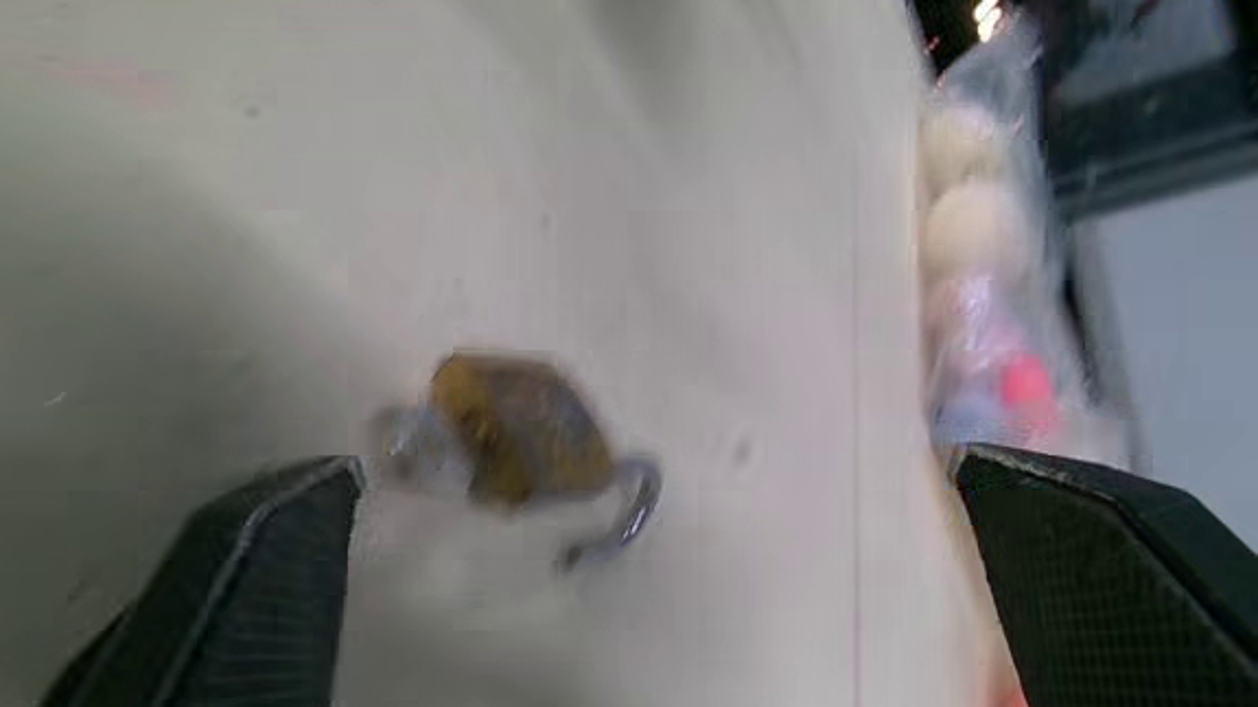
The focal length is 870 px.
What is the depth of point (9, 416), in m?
0.08
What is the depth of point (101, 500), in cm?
8.1
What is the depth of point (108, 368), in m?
0.08
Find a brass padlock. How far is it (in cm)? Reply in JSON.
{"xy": [502, 432], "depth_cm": 11.6}
